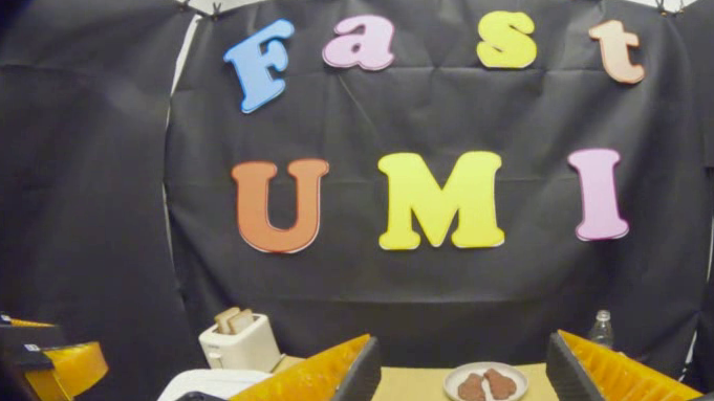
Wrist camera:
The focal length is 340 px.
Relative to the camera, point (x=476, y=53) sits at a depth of 92.3 cm.
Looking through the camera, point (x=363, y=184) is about 95.9 cm away.
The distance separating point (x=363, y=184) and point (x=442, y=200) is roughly 23.0 cm.
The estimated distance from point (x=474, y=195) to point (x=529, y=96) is 39.4 cm.
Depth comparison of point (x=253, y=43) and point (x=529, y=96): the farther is point (x=253, y=43).
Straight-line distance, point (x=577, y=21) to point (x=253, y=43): 114.5 cm.
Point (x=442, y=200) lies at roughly 91.2 cm from the camera.
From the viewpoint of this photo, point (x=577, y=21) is 85.9 cm away.
